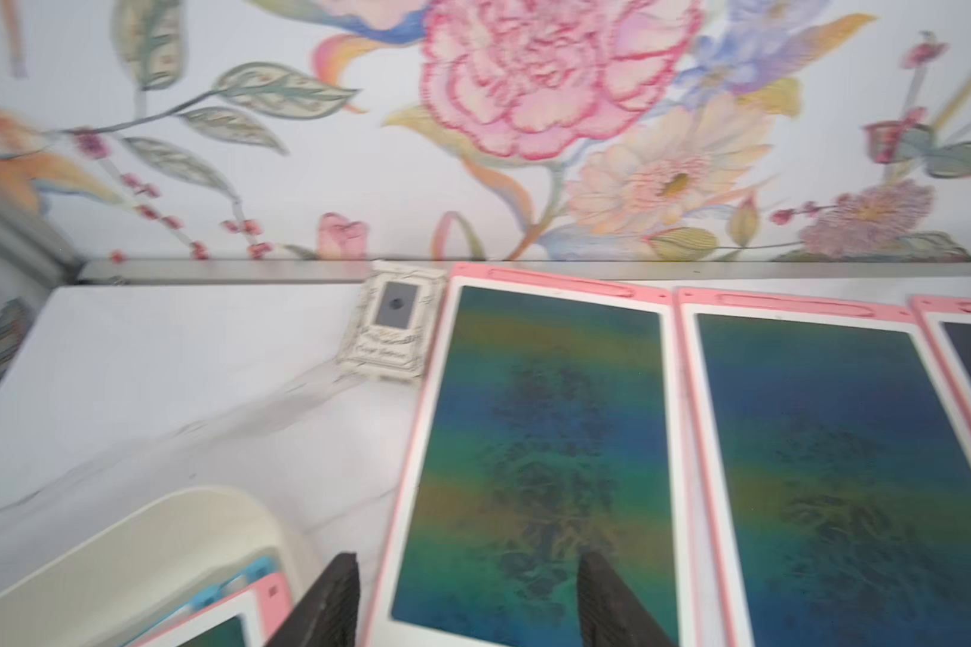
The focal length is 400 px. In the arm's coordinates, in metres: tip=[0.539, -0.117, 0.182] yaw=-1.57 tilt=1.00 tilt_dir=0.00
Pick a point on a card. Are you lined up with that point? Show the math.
Card: at (393, 329)
Where the gripper would land if it went straight down: (470, 593)
Offset right in the picture ~ -0.058 m
Offset up in the picture ~ 0.164 m
Picture right, in the arm's axes = (cos(yaw), sin(yaw)) = (cos(-1.57), sin(-1.57)) = (0.001, -1.000)
Picture up, in the arm's axes = (-sin(yaw), cos(yaw)) = (1.000, 0.001)
Move = offset right * picture right + offset up * picture up = -0.058 * (0.001, -1.000) + 0.164 * (1.000, 0.001) = (0.164, 0.058) m
New position = tip + move = (0.539, -0.117) + (0.164, 0.058) = (0.703, -0.059) m
Distance to move = sqrt(0.164**2 + 0.058**2) = 0.174 m
Lined up (within 0.02 m)? 0.174 >= 0.02, so no
